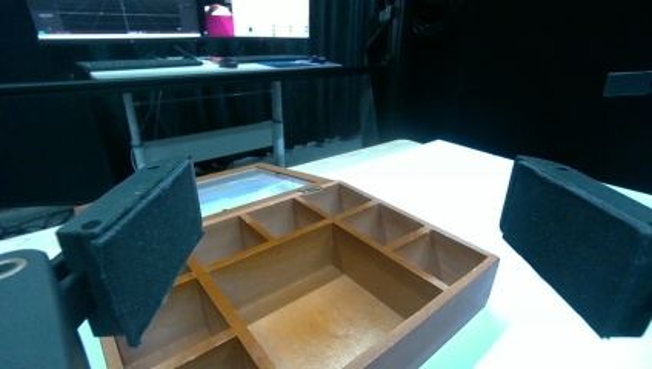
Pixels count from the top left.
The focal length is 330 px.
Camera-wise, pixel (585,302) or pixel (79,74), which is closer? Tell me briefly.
Pretty sure it's pixel (585,302).
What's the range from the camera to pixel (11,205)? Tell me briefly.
The depth is 161 cm.
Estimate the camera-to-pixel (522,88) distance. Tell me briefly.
About 103 cm from the camera.
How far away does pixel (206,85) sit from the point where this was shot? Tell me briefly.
Approximately 108 cm.
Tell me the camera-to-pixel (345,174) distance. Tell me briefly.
Its depth is about 56 cm.
